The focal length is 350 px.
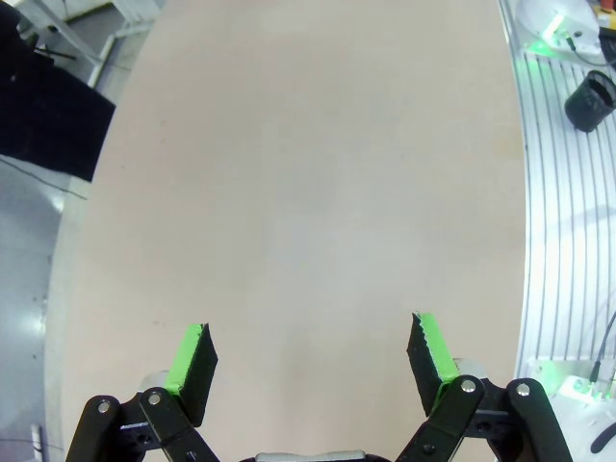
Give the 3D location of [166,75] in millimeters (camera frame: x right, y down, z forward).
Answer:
(-224, -256, 485)

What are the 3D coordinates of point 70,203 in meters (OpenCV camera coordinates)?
(-1.262, -0.173, 1.554)

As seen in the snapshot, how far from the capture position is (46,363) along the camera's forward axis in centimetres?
140.5

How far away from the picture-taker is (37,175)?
1.66 meters

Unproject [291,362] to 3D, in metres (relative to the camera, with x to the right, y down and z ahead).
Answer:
(-0.019, 0.141, 0.373)

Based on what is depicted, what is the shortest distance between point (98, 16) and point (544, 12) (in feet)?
8.29

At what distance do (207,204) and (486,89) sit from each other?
403 mm

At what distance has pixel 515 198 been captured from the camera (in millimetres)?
369

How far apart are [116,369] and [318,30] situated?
0.56 m

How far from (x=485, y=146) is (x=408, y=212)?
0.446 feet

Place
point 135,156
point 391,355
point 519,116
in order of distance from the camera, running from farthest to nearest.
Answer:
point 135,156 → point 519,116 → point 391,355

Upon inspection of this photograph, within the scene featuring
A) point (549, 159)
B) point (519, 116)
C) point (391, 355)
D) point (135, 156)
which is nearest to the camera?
point (391, 355)

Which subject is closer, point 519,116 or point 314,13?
point 519,116

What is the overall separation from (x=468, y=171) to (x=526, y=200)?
0.272 feet

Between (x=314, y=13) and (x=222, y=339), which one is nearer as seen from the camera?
(x=222, y=339)

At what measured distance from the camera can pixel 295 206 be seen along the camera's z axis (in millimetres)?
408

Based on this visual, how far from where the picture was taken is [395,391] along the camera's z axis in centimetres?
34.8

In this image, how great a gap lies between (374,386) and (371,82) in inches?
14.78

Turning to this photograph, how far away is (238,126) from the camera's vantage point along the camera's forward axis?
0.44 m

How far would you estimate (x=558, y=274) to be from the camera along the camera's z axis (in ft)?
1.56

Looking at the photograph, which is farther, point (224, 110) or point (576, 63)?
point (576, 63)

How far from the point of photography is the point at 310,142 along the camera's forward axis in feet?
1.38

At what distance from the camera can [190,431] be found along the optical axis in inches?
3.13
